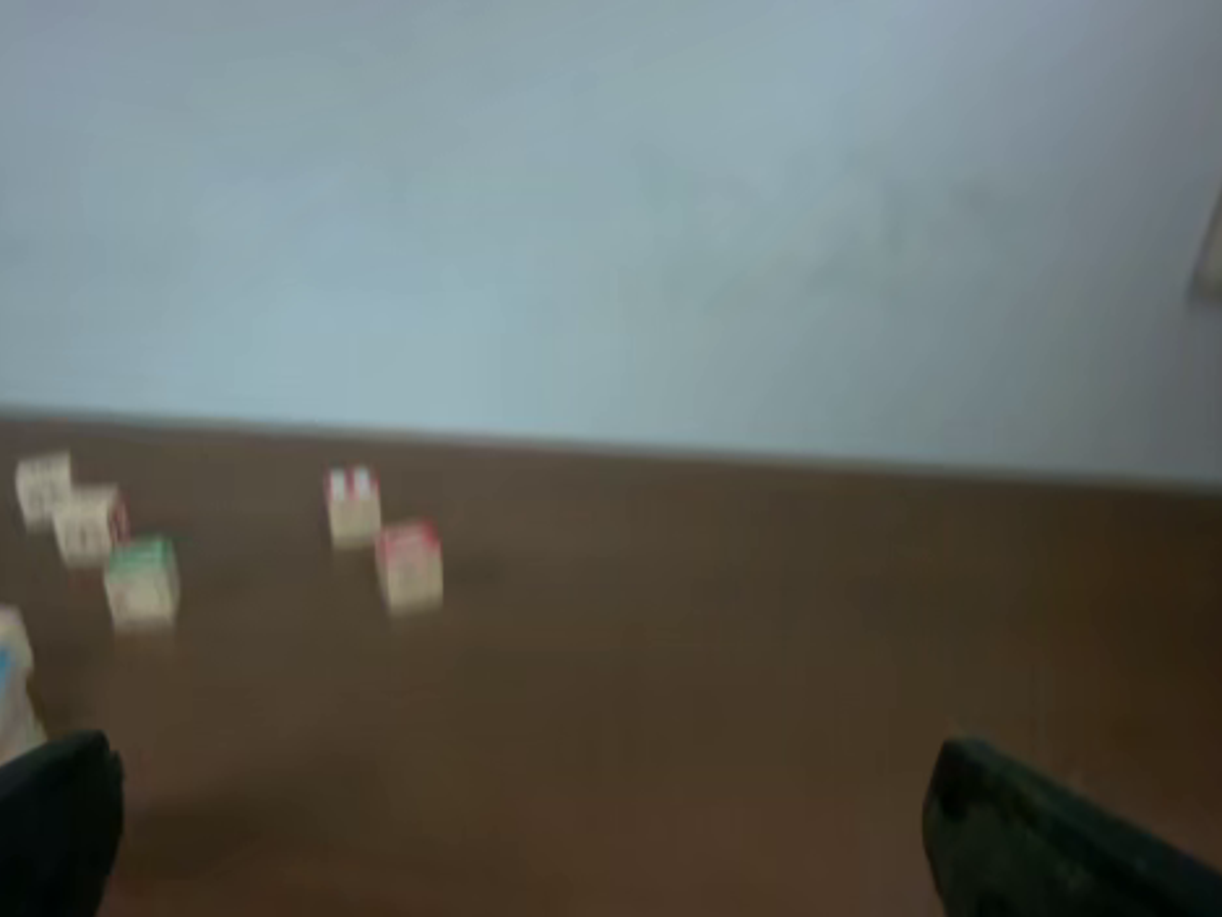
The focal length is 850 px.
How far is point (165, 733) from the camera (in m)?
0.367
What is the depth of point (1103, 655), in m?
0.423
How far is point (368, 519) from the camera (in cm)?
51.8
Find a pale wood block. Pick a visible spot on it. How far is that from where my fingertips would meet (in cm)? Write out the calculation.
Where the fingertips would meet: at (517, 776), depth ≈ 9.5 cm
Pale wood block: at (350, 485), depth ≈ 51.5 cm
Ahead = object depth - fingertip depth = 51.5 - 9.5 = 42.0 cm
Right of the fingertips ≈ -10.2 cm
Down from the fingertips ≈ -2.3 cm
Straight-line distance = √(ahead² + right² + down²) = √(42.0² + (-10.2)² + (-2.3)²) = 43.3 cm
